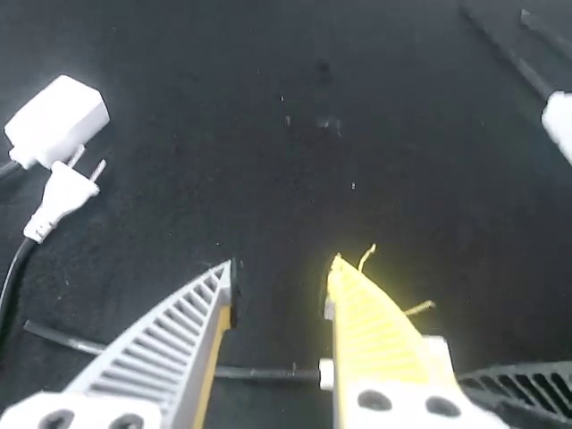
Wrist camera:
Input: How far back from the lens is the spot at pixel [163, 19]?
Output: 32.1 centimeters
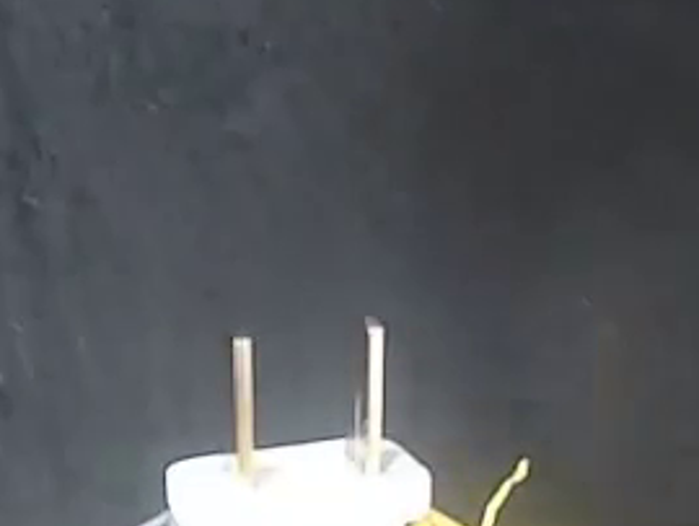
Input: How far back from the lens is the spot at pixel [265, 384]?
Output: 16.8 centimeters
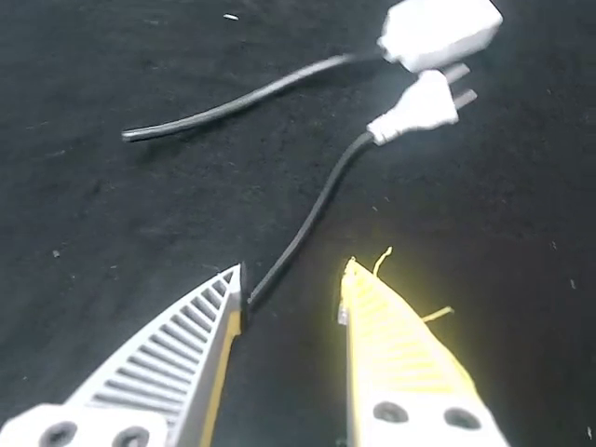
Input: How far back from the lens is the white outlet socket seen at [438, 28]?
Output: 19.7 centimeters
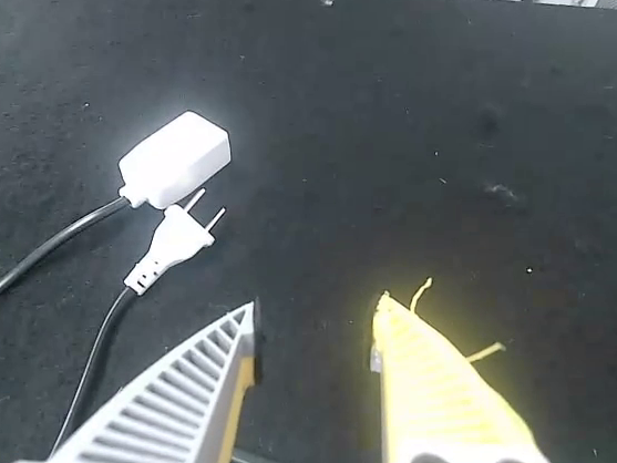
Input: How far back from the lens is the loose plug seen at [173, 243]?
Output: 20.9 centimeters
